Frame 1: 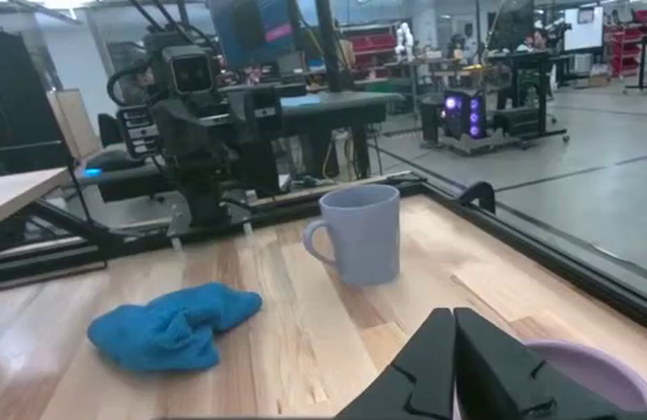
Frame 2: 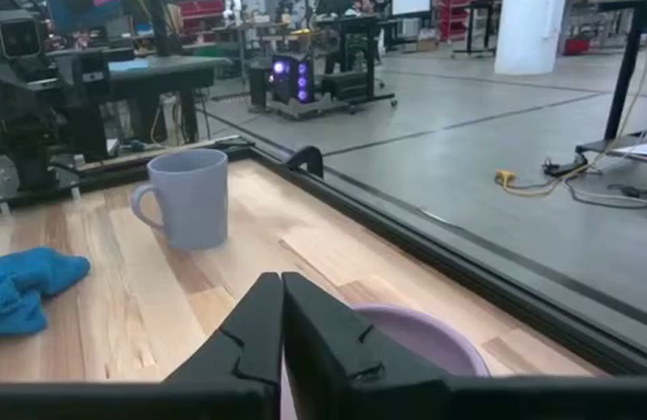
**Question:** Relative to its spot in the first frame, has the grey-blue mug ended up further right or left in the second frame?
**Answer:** left

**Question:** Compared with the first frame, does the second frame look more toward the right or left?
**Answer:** right

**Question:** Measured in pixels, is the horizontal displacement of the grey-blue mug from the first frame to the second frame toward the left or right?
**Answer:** left

